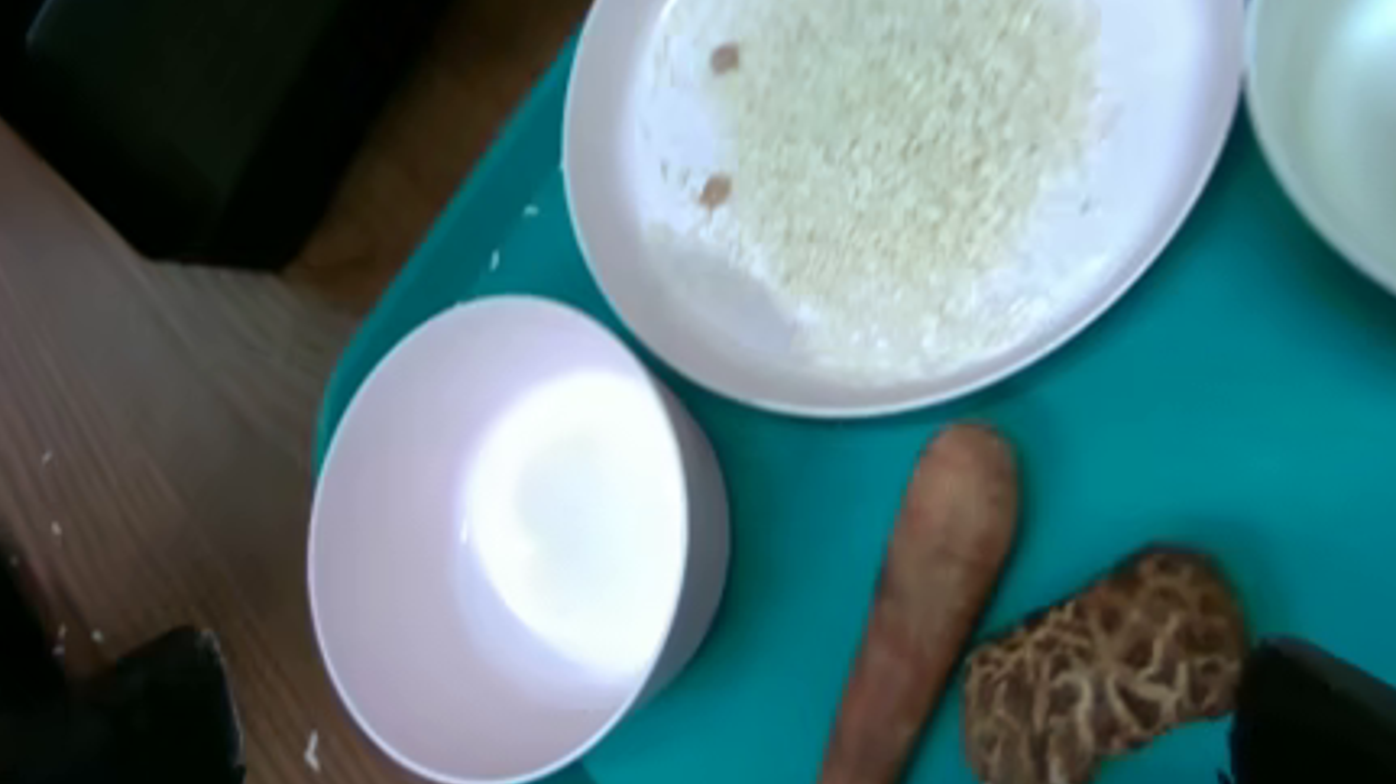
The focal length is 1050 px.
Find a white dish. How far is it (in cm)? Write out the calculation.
Pixel: (519, 539)
Edges: (364, 387), (639, 701)
Size in pixels = √((639 - 364)² + (701 - 387)²) = 417 px
Physical size ≈ 11.4 cm
Depth = focal length × physical size / size in pixels = 1050 × 11.4 / 417 = 28.7 cm
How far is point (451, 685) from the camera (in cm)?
28.2
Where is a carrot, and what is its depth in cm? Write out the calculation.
Pixel: (957, 516)
Edges: (864, 648), (950, 676)
Size in pixels = √((950 - 864)² + (676 - 648)²) = 90 px
Physical size ≈ 2.0 cm
Depth = focal length × physical size / size in pixels = 1050 × 2.0 / 90 = 23.3 cm
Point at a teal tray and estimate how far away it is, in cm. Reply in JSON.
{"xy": [1268, 422], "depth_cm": 23.1}
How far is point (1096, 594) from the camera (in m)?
0.217
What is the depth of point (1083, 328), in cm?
25.4
